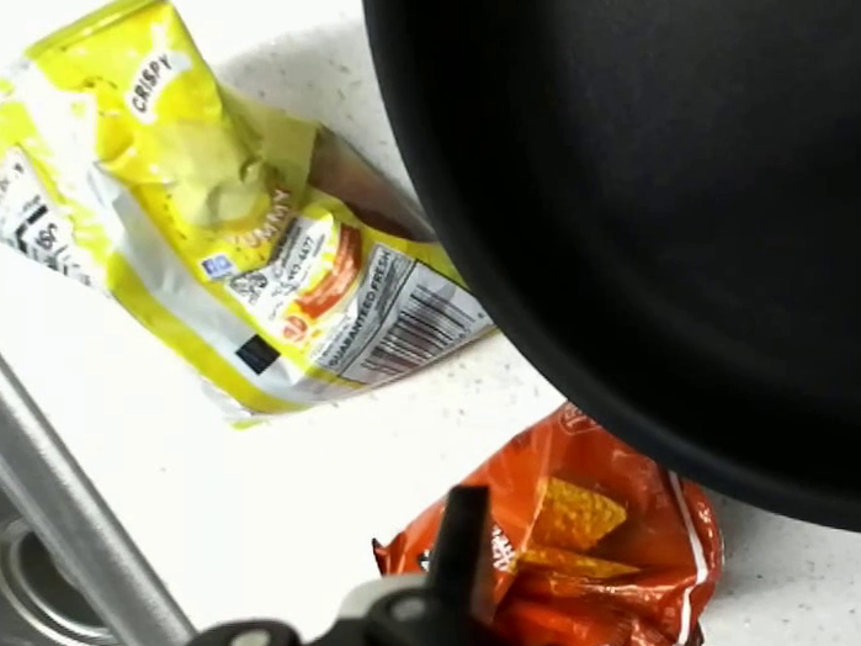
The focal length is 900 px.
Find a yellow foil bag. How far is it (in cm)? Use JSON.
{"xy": [139, 179], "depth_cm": 23.4}
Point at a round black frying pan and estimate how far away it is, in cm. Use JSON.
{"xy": [850, 231], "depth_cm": 25.6}
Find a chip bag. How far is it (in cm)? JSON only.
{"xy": [604, 524], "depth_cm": 27.8}
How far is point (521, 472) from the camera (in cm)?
28.6
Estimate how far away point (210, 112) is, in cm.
22.0
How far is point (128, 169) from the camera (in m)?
0.233
